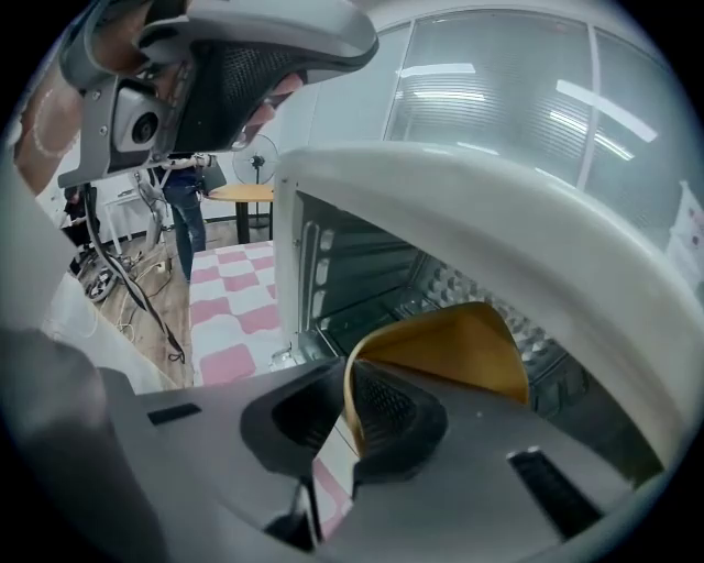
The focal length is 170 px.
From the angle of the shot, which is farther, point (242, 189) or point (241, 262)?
point (242, 189)

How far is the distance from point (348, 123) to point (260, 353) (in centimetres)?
159.3

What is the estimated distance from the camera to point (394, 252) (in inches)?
8.87

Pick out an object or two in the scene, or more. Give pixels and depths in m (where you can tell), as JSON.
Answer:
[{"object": "food container", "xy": [452, 350]}, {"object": "microwave", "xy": [363, 264], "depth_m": 0.197}]

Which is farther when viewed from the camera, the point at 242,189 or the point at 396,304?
the point at 242,189

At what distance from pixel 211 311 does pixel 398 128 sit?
1250 mm

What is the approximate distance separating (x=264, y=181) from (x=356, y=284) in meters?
2.877

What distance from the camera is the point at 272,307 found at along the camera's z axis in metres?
0.311

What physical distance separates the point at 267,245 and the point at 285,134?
2.498 m

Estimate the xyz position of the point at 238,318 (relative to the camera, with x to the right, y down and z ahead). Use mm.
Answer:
(-213, 76, 268)

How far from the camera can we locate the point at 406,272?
0.281 metres

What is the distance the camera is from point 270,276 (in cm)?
38.8

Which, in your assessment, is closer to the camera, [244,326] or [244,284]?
[244,326]

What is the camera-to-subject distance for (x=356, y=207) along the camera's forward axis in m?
0.071

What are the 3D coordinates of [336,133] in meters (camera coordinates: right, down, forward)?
(-0.144, -1.259, 1.172)

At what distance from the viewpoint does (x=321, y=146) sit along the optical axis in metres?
0.079

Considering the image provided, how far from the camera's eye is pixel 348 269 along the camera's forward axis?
185 millimetres

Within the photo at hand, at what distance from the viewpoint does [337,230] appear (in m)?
0.146
